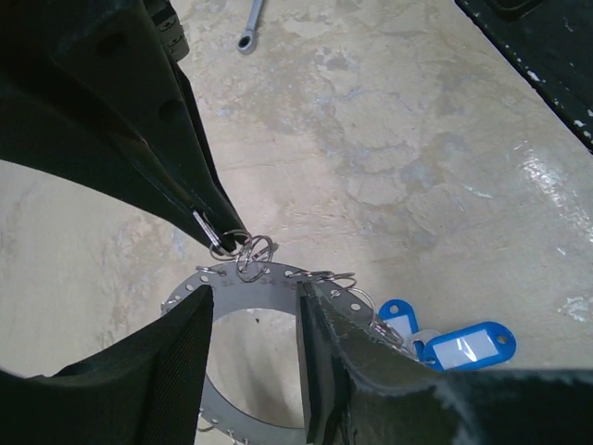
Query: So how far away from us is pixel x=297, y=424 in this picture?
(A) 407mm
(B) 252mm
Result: (B) 252mm
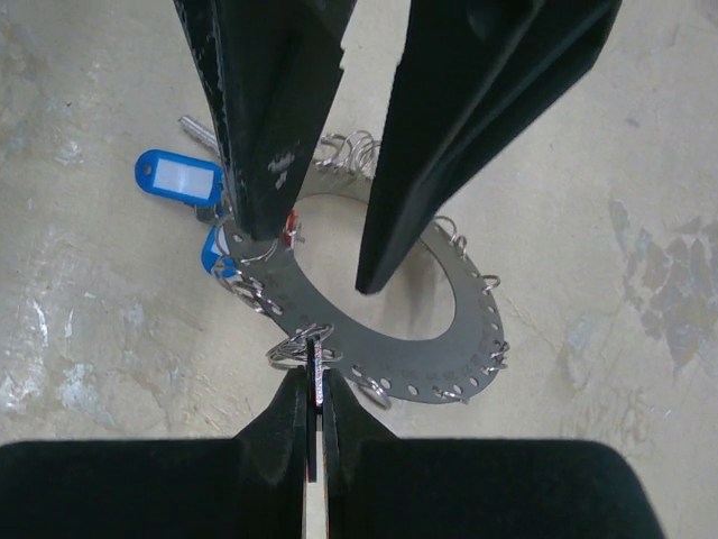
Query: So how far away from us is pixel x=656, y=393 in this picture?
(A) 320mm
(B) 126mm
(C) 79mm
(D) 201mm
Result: (A) 320mm
